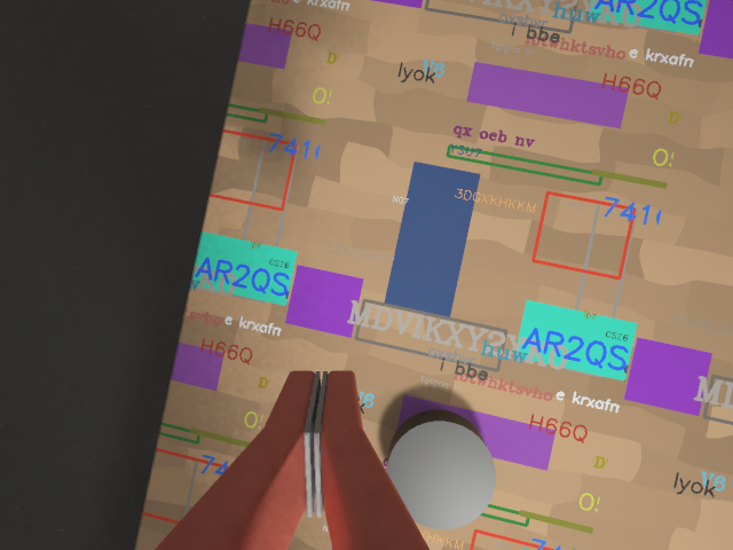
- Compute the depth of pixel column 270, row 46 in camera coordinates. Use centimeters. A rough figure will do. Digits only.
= 26
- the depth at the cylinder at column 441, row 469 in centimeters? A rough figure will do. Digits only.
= 23
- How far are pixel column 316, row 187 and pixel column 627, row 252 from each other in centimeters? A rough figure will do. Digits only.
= 18
